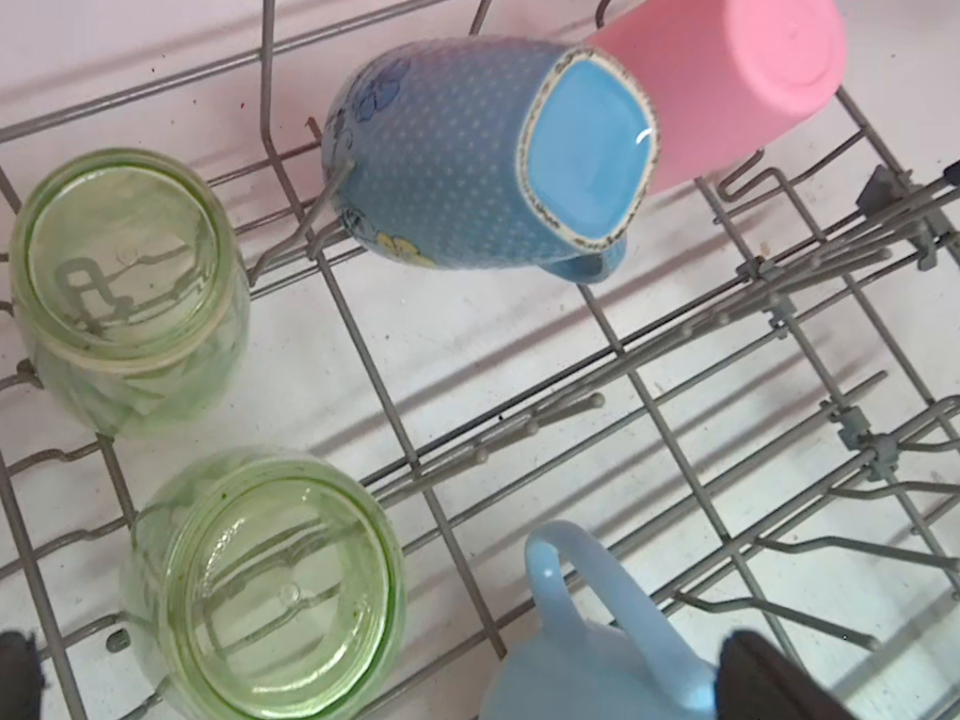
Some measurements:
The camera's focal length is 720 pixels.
Q1. Is it wrong to say that the opaque pink cup sits left of the light blue mug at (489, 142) from the camera's point of view?
A1. Yes

Q2. Which edge should a side-to-side scan start from, right or left, if the opaque pink cup is meant to come after the light blue mug?
A2. Left

